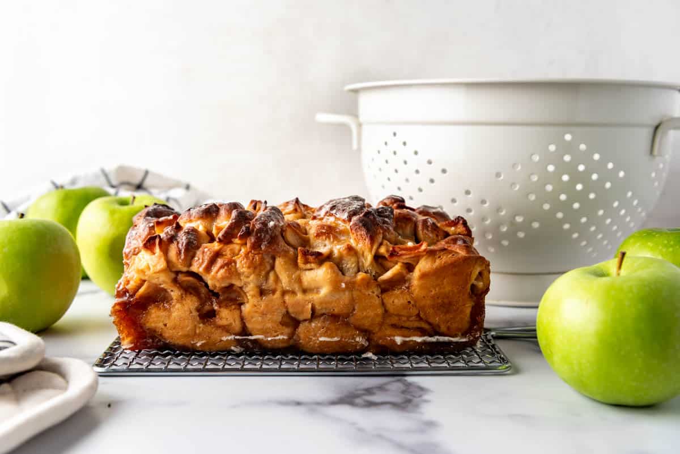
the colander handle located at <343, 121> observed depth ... 79 centimeters
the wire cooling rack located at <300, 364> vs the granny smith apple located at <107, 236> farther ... the granny smith apple
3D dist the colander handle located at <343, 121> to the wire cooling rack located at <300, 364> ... 25 centimeters
